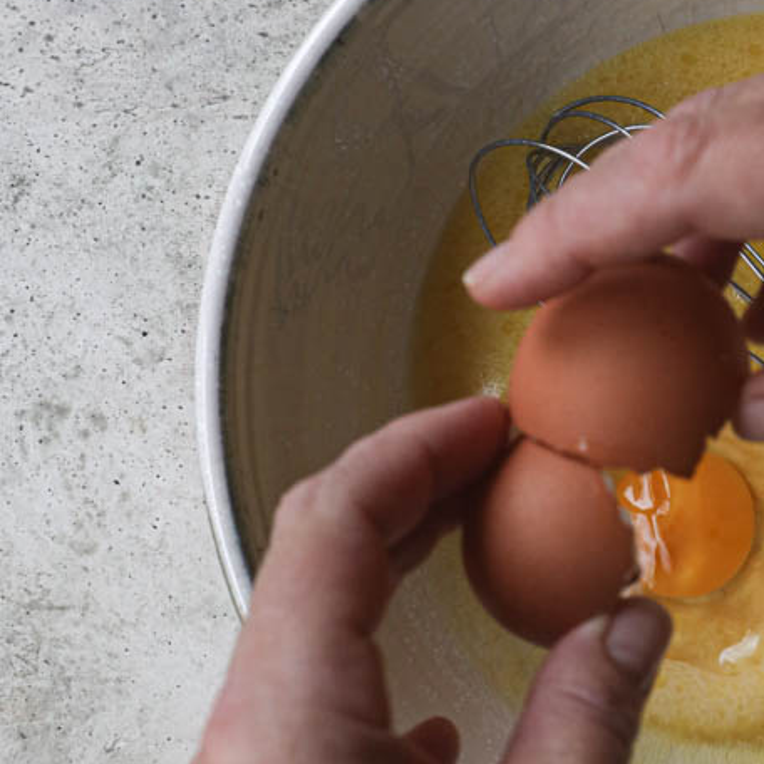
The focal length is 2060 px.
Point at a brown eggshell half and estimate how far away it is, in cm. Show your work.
Pixel: (632, 367)
Edge pixels: (513, 407), (739, 330)
Size in pixels = sqrt((739 - 513)**2 + (407 - 330)**2) = 239 px
True size ~ 4.6 cm
Distance from the camera = focal length * true size / size in pixels = 2060 * 4.6 / 239 = 39.6 cm
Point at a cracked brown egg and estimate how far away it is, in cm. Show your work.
Pixel: (615, 454)
Edge pixels: (547, 644), (679, 262)
Size in pixels = sqrt((679 - 547)**2 + (644 - 262)**2) = 404 px
True size ~ 7.9 cm
Distance from the camera = focal length * true size / size in pixels = 2060 * 7.9 / 404 = 40.3 cm
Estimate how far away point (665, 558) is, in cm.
52.2
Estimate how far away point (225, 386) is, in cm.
46.6
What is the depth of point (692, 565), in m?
0.524
